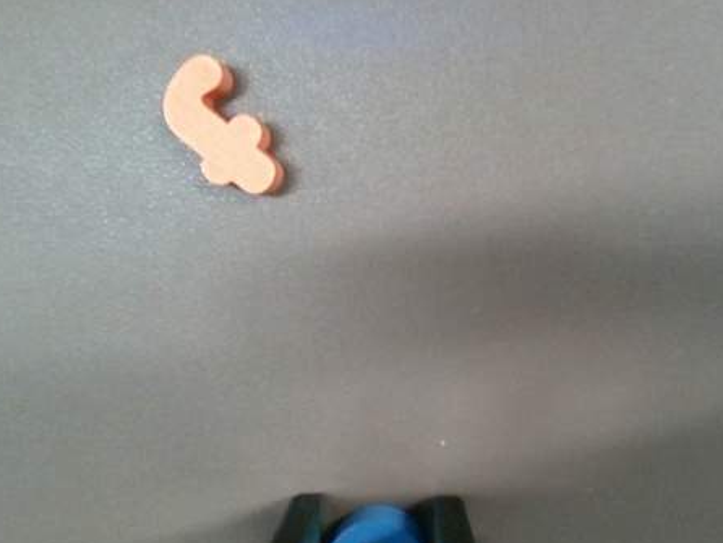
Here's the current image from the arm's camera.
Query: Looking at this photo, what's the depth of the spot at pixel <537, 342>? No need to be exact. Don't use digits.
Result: One hundred forty-four millimetres.
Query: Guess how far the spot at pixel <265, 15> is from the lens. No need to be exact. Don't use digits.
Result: One hundred forty-five millimetres.
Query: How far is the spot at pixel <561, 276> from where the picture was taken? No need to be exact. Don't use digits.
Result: One hundred forty-one millimetres.
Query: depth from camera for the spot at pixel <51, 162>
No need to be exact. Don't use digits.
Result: One hundred fifty-five millimetres.
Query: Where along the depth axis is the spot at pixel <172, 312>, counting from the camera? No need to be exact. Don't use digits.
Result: One hundred fifty-five millimetres.
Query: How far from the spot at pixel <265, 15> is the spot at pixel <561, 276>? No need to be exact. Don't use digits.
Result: Eighty-nine millimetres.
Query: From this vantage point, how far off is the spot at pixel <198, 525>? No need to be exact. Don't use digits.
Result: One hundred fifty-nine millimetres.
